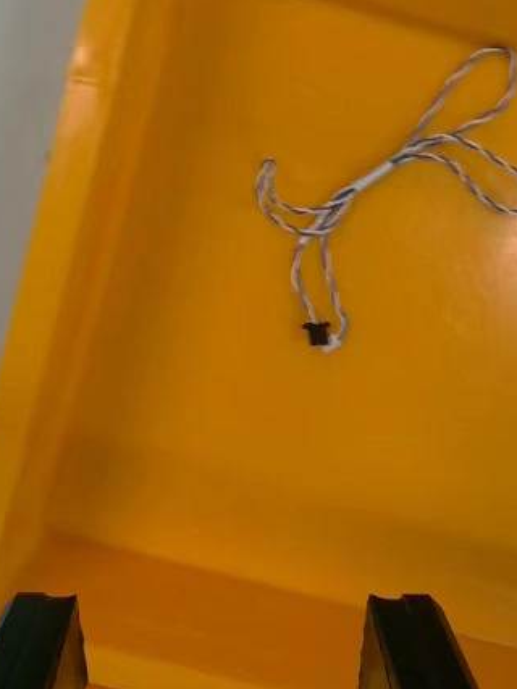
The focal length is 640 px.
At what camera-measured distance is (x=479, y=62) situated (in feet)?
0.90

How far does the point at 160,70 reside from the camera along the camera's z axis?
0.863 ft

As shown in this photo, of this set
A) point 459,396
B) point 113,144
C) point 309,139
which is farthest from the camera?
point 459,396

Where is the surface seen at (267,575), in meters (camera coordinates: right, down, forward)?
(0.004, 0.110, 0.312)

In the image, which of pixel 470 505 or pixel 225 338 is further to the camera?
pixel 470 505

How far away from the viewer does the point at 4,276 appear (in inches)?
11.03

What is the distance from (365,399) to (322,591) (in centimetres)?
9.7

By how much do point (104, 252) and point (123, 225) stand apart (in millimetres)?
15

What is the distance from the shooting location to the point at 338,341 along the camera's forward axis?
0.947 ft

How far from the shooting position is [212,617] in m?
0.28

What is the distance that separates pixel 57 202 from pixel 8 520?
0.12 meters

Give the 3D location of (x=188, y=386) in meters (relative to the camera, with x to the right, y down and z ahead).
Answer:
(-0.032, 0.019, 0.291)

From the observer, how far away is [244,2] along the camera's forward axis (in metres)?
0.26

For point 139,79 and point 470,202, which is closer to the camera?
point 139,79

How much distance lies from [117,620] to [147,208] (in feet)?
0.56

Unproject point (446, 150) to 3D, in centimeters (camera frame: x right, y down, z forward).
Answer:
(8.3, -8.5, 27.9)

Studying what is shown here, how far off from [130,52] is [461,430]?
8.56 inches

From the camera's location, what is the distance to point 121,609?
268 mm

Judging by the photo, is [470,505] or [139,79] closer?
[139,79]

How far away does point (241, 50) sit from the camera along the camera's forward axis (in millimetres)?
265

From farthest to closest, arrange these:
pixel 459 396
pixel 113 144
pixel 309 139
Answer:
pixel 459 396
pixel 309 139
pixel 113 144

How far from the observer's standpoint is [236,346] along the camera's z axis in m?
0.29

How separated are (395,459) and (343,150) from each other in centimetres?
14.3
